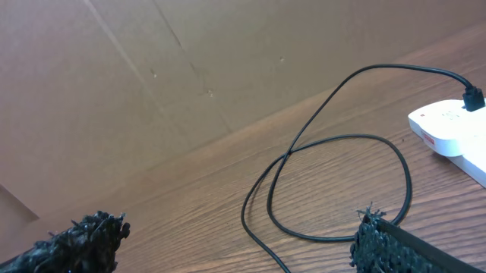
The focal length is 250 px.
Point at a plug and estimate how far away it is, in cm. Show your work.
Position in the image: (473, 97)
Edge pixels: (470, 87), (476, 109)
Apparent size = √((476 - 470)² + (109 - 87)²) = 23 px
True size ≈ 2.3 cm
Distance = focal length · true size / apparent size = 250 · 2.3 / 23 = 25.0 cm
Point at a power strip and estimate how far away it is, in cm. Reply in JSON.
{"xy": [449, 127], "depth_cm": 25.1}
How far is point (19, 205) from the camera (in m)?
0.884
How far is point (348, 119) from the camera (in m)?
0.447
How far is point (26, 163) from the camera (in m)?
0.788
